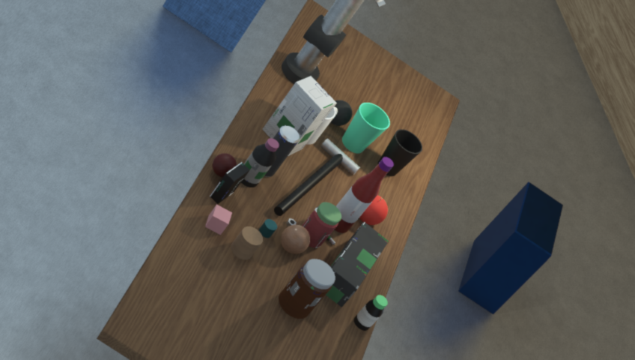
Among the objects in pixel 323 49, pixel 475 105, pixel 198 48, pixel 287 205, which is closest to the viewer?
pixel 287 205

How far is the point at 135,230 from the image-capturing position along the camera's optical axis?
4.10m

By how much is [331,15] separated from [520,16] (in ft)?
9.45

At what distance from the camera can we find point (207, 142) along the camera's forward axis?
453.4 cm

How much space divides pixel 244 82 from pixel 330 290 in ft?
6.07

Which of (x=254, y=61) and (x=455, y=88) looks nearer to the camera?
(x=254, y=61)

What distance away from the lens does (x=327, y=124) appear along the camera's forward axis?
3.43 meters

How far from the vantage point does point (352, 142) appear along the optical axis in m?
3.51

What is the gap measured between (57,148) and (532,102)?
2339 mm

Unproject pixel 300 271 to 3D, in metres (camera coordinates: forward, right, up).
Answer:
(2.974, -0.036, -0.198)

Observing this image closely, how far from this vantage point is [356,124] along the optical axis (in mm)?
3480

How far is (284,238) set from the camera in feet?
10.26

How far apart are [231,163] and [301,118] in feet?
0.79

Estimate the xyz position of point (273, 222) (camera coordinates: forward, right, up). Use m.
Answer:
(3.155, -0.100, -0.097)

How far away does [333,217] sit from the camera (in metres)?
3.16

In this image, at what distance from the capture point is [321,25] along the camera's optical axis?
3508 mm

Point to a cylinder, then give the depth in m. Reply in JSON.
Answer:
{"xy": [268, 228], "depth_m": 3.132}

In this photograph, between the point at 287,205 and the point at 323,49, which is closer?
the point at 287,205
